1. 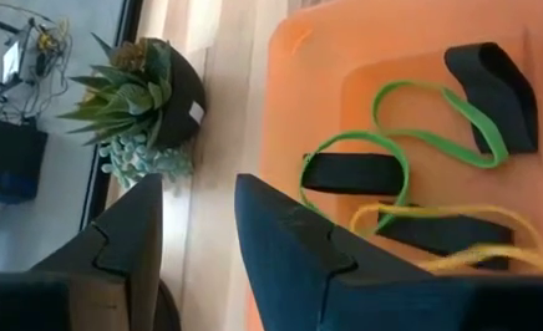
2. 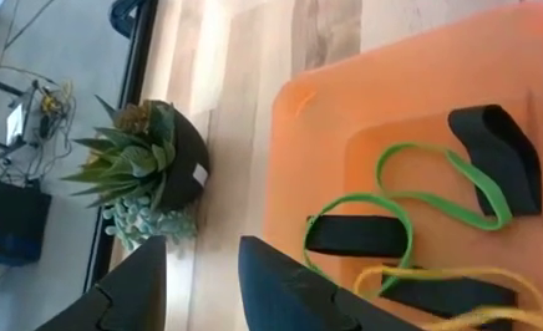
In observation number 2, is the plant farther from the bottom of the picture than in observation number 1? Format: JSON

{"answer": "no"}

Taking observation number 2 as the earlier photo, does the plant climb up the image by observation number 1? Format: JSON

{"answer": "yes"}

